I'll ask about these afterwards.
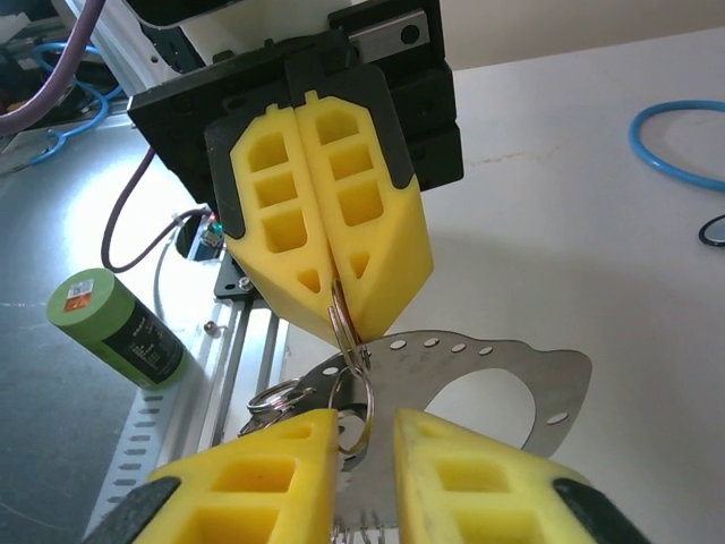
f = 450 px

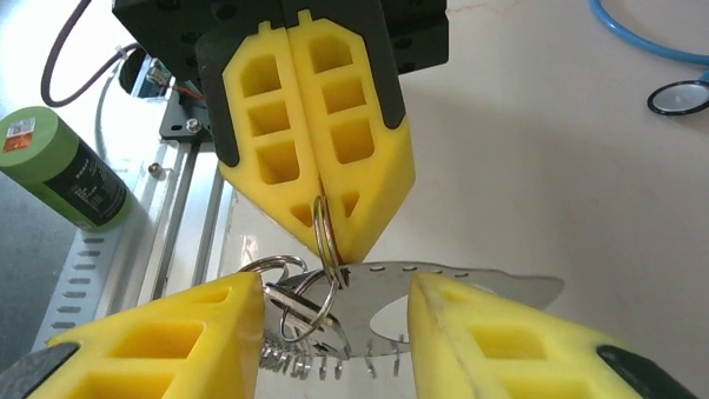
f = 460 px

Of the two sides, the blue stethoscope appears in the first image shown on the right.
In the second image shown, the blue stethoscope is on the right.
